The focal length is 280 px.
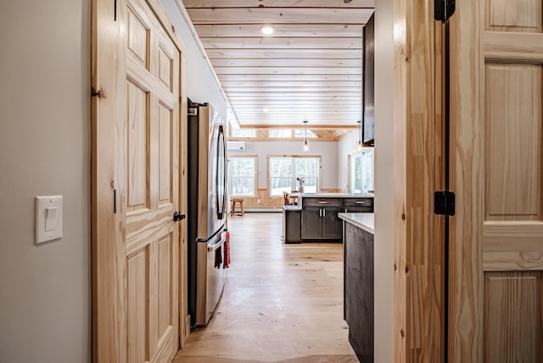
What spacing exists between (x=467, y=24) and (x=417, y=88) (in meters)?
0.28

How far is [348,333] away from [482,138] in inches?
67.3

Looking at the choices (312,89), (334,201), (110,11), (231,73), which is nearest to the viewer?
(110,11)

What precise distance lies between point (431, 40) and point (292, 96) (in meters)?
3.71

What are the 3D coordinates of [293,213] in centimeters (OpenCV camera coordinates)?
(43, 62, 541)

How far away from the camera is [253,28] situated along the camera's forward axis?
8.36ft

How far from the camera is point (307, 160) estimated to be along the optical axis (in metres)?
10.8

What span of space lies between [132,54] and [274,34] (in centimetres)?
172

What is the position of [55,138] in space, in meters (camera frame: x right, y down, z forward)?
(-0.59, -0.12, 0.77)

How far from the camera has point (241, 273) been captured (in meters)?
3.54

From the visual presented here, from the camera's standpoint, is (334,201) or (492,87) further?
(334,201)

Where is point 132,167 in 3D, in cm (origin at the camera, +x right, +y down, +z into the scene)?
(-62, -6, 126)

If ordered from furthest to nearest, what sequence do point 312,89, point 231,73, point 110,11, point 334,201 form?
point 334,201
point 312,89
point 231,73
point 110,11

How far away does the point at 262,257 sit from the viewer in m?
4.32

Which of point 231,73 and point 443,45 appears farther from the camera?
point 231,73

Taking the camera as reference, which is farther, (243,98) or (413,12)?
(243,98)

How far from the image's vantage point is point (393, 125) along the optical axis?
4.06 feet

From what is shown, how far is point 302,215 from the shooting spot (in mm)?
5363

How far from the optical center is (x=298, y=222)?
5.36 meters

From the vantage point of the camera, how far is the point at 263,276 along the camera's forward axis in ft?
11.3

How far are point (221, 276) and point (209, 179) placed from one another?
1085 mm

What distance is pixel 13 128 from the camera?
65 centimetres

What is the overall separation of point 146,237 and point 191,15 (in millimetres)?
1884
